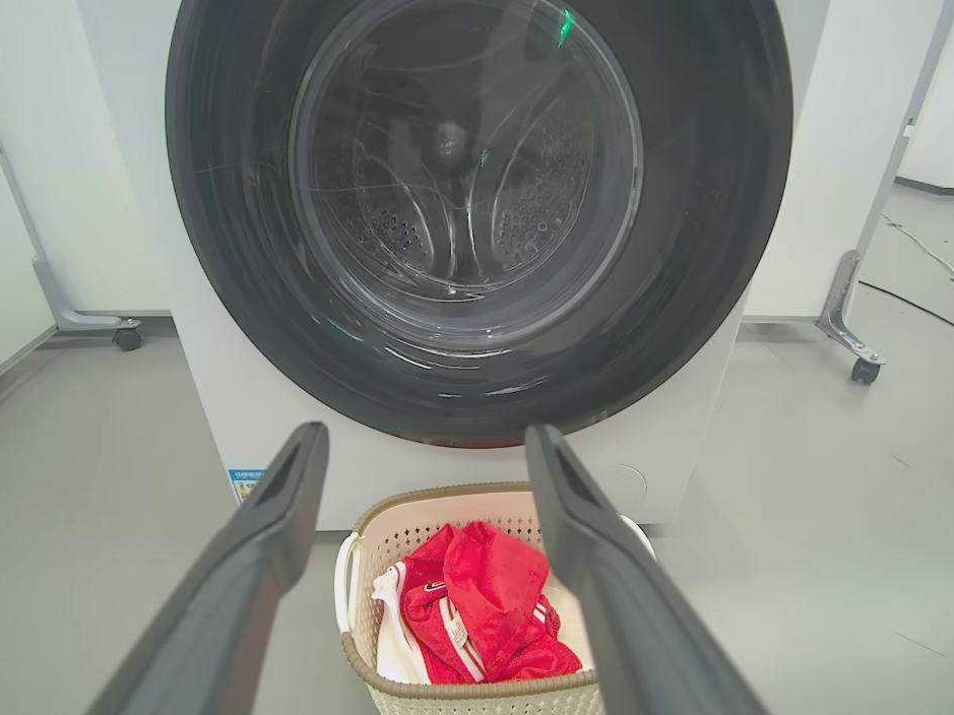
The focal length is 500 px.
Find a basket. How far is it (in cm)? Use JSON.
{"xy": [547, 704], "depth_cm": 39.3}
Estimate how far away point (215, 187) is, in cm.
40.6
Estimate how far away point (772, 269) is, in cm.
103.8
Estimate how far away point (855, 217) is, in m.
0.972
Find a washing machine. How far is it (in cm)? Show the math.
Position in the image: (457, 184)
Opposite edges: (159, 265), (756, 265)
Span in pixels = 756 - 159 = 597 px
Physical span: about 51.4 cm
Distance from the camera = focal length * physical span / span in pixels = 500 * 51.4 / 597 = 43.0 cm
